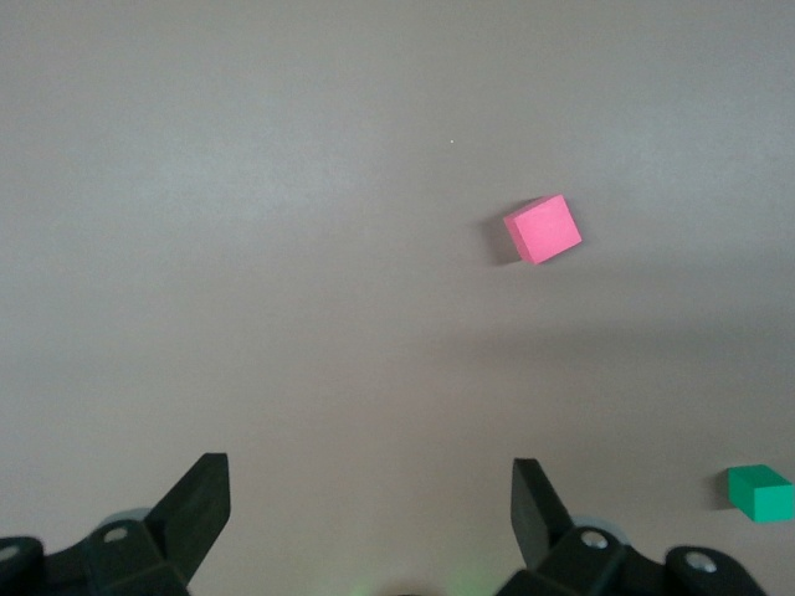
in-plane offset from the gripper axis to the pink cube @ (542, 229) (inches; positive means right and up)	[+6.6, +4.4]
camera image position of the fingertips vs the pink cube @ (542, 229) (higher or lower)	lower
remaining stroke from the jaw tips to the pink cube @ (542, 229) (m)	0.387
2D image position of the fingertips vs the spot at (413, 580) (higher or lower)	higher
